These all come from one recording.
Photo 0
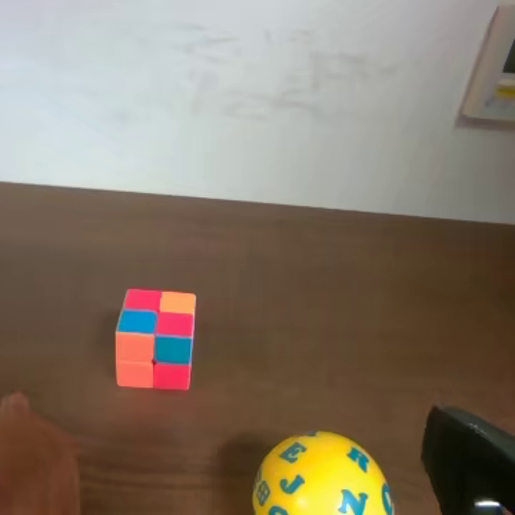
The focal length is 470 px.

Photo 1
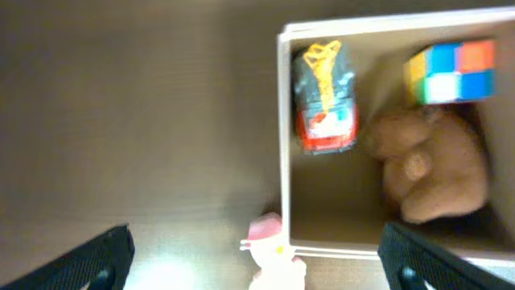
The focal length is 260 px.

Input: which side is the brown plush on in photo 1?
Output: right
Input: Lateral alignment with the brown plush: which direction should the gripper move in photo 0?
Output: left
